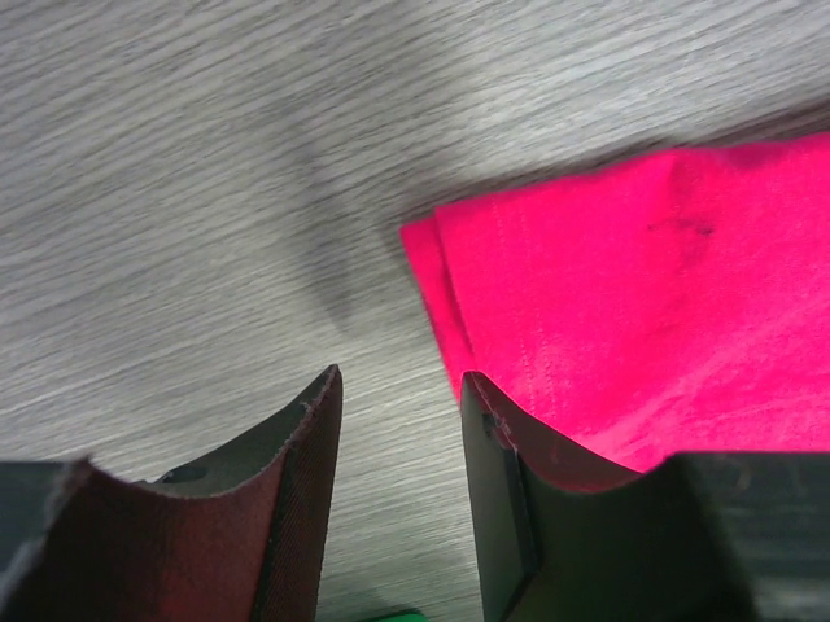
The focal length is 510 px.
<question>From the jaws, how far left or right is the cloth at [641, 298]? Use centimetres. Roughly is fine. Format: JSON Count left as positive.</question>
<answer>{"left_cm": -7}</answer>
